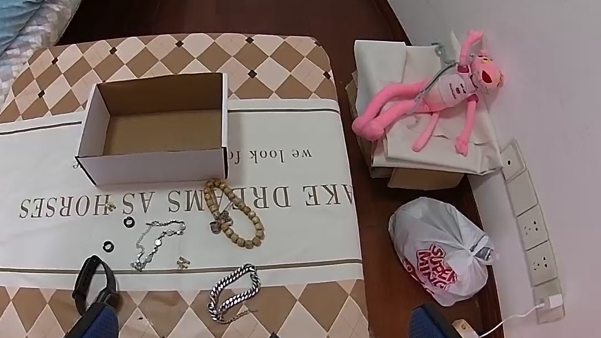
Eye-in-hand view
Query: Would the cardboard box at x=164, y=127 be on the right or left hand side of a person facing the camera head-on?
Result: Right
Query: Rotate the picture 90 degrees clockwise: which edge, bottom or top, is the pink plush toy now closer to?
Result: Bottom
Query: Should the camera pan left to bring the cardboard box at x=164, y=127 to the centre of the shot?
Result: Yes
